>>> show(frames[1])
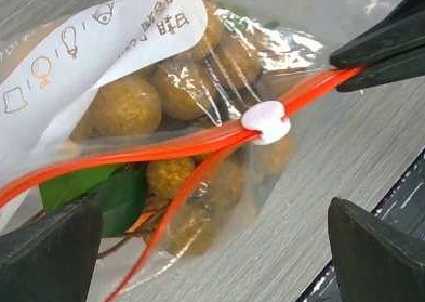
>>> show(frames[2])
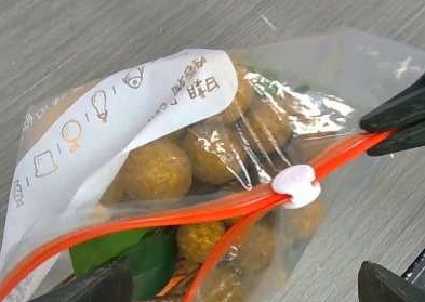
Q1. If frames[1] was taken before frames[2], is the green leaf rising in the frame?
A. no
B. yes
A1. A

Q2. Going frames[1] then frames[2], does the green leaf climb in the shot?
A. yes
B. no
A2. B

